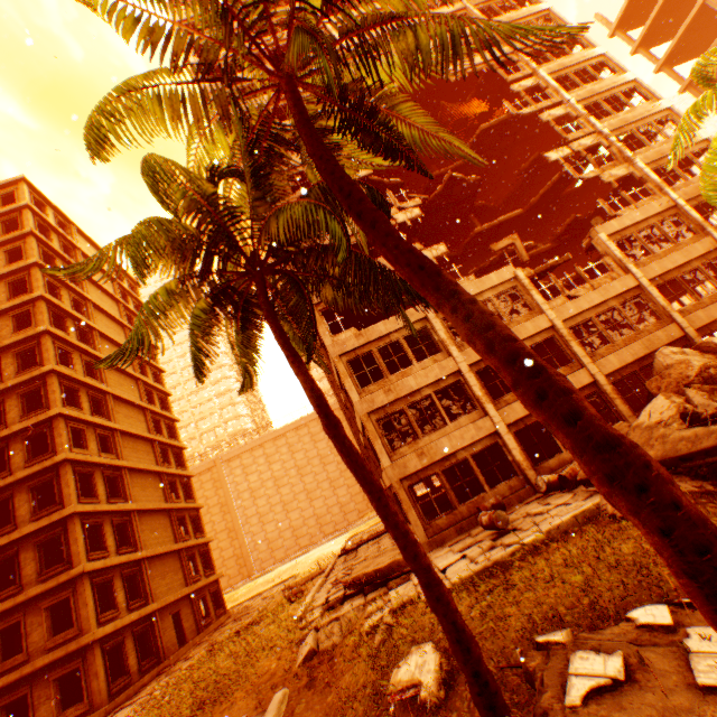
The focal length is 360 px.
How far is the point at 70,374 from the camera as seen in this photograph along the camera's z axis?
926 inches

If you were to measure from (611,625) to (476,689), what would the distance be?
222cm

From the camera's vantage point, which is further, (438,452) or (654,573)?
(438,452)

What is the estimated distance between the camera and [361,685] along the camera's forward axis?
769cm

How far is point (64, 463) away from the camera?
2044 centimetres

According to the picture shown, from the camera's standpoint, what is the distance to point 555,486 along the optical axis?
494 inches

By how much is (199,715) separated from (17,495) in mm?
17215

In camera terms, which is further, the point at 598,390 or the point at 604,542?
the point at 598,390

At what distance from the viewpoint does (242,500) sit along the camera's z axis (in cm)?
5669

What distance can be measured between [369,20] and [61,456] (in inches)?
981

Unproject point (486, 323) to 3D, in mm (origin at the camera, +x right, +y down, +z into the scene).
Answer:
(1134, -312, 3168)

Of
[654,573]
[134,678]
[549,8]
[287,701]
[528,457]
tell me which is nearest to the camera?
[654,573]

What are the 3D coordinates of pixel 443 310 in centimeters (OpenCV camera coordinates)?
(82, -46, 346)

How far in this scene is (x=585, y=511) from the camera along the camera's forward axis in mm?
8914

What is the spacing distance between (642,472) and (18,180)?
4189 centimetres

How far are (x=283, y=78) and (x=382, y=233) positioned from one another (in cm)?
431

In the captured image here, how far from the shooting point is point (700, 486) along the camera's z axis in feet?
25.1

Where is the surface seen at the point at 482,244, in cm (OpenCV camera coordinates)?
(935, -858, 2706)

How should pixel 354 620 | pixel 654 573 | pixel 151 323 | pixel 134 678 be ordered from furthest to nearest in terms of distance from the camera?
pixel 134 678
pixel 354 620
pixel 654 573
pixel 151 323

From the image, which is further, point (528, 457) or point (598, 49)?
point (598, 49)

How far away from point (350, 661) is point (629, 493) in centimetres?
883

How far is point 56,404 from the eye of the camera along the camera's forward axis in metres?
21.8

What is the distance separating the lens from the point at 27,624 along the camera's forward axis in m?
17.7
